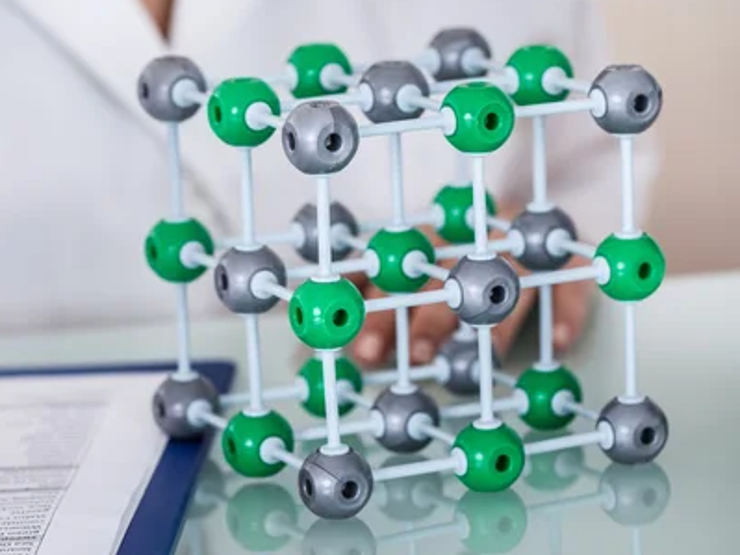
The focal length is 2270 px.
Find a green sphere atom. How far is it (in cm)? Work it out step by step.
Position in the image: (490, 457)
Endpoints: (475, 424), (497, 490)
Size in pixels = √((497 - 475)² + (490 - 424)²) = 70 px
Physical size ≈ 2.3 cm
Distance from the camera = focal length · physical size / size in pixels = 2270 · 2.3 / 70 = 74.6 cm
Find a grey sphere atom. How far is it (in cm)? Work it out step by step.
Position in the image: (334, 483)
Endpoints: (299, 485), (371, 483)
Size in pixels = √((371 - 299)² + (485 - 483)²) = 72 px
Physical size ≈ 2.3 cm
Distance from the camera = focal length · physical size / size in pixels = 2270 · 2.3 / 72 = 72.5 cm
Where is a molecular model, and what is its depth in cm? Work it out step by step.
Position in the image: (401, 262)
Endpoints: (145, 255), (664, 270)
Size in pixels = √((664 - 145)² + (270 - 255)²) = 519 px
Physical size ≈ 17.0 cm
Distance from the camera = focal length · physical size / size in pixels = 2270 · 17.0 / 519 = 74.4 cm
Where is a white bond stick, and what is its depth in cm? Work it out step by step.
Position in the image: (331, 403)
Endpoints: (327, 349), (334, 453)
Size in pixels = √((334 - 327)² + (453 - 349)²) = 104 px
Physical size ≈ 3.3 cm
Distance from the camera = focal length · physical size / size in pixels = 2270 · 3.3 / 104 = 72.0 cm
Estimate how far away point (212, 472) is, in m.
0.786
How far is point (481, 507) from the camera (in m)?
0.739
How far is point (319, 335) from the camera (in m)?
0.680
